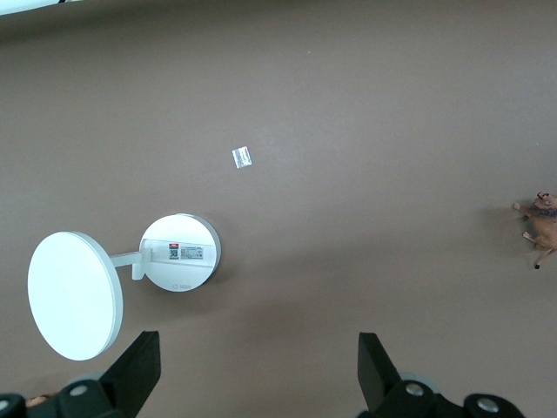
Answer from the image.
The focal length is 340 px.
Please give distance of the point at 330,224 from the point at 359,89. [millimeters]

217 millimetres.

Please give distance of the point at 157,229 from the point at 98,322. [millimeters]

222 millimetres.

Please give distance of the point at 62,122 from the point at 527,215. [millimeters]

750 millimetres.

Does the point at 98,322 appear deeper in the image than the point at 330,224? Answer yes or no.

No.

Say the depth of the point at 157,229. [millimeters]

509 millimetres.

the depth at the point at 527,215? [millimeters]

524 millimetres.

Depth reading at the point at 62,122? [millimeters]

533 millimetres.

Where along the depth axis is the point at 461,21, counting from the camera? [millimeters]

521 millimetres.

